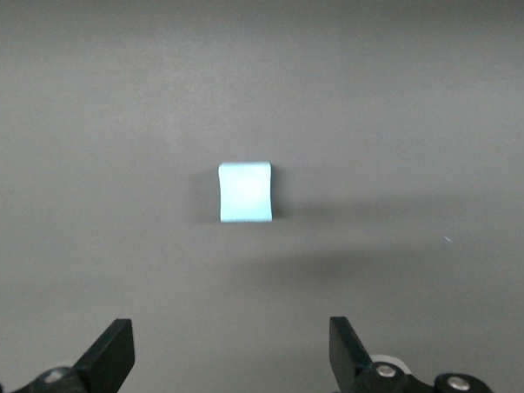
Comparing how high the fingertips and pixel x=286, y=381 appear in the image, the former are higher.
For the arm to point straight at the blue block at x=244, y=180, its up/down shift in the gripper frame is 7.9 centimetres up.
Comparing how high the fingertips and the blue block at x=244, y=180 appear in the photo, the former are lower.
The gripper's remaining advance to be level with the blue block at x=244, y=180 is 21.7 centimetres.
